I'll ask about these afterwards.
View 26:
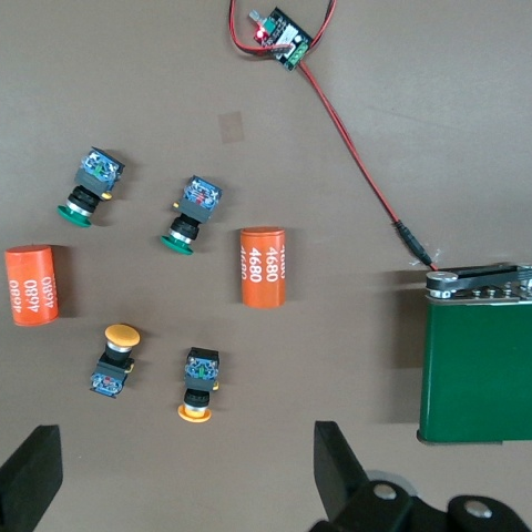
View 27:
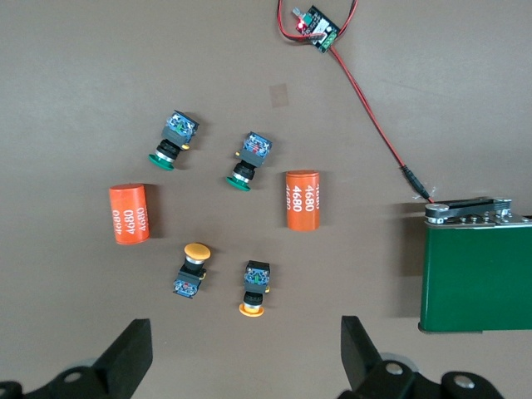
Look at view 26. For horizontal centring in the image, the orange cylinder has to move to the right.
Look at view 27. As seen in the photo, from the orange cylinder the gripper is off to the right.
